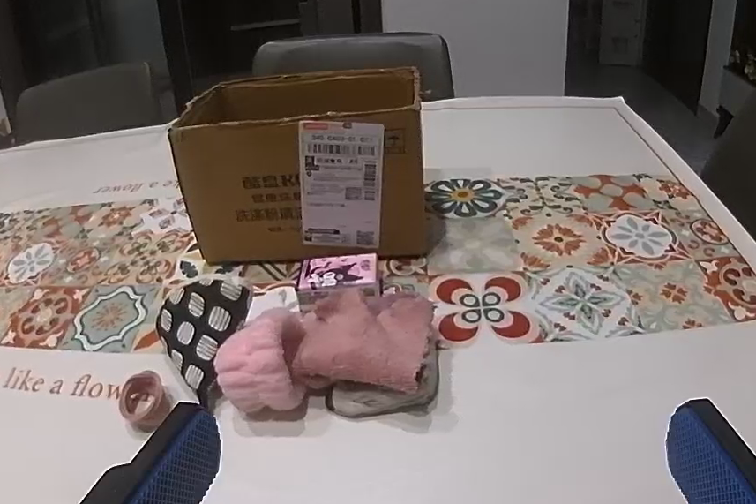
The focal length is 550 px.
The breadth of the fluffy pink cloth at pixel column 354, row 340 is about 9.1 cm.
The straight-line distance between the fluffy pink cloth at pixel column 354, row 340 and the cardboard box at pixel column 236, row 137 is 21.0 cm.
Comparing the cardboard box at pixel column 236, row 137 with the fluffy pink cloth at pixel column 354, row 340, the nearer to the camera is the fluffy pink cloth.
